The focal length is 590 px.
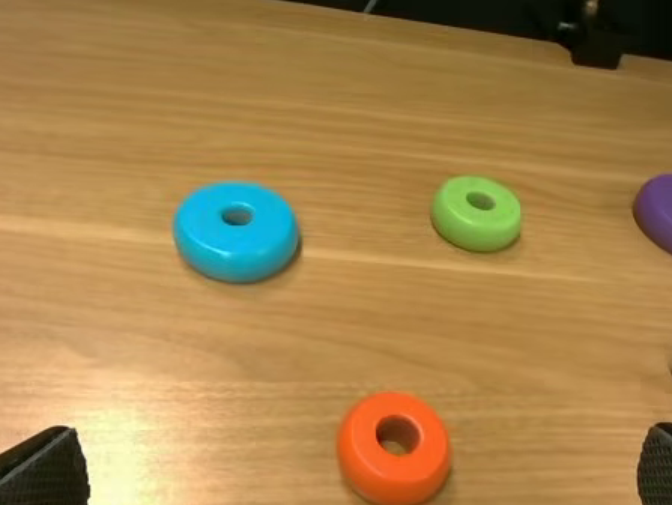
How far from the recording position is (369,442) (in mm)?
212

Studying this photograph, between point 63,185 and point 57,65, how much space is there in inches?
5.65

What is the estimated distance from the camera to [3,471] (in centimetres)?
7.1

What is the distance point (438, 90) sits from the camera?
1.553 feet

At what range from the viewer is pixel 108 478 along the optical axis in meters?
0.210

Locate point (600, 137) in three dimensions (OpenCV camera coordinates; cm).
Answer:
(20.8, -9.1, 45.5)

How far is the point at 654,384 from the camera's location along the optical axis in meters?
0.275

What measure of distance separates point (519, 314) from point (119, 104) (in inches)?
11.29

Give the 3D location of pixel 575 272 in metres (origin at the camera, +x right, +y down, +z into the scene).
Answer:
(0.136, 0.012, 0.329)

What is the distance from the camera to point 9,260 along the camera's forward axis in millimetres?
280

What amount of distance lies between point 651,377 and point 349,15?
16.95 inches

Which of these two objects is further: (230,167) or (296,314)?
(230,167)

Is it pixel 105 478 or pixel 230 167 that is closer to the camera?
pixel 105 478

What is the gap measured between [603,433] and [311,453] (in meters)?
0.128

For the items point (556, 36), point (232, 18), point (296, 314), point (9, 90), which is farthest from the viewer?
point (556, 36)

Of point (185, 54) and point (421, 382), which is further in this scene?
point (185, 54)

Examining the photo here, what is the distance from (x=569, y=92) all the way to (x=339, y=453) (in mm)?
417

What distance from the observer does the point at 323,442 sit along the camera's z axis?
23.1 cm

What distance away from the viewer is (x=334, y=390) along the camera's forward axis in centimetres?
25.1

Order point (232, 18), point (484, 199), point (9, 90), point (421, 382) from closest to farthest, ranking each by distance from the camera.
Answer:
point (421, 382) → point (484, 199) → point (9, 90) → point (232, 18)

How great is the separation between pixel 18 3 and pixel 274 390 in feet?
1.384

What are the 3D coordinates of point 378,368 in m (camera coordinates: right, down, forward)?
(0.019, 0.052, 0.262)

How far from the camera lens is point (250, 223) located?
29.3 cm
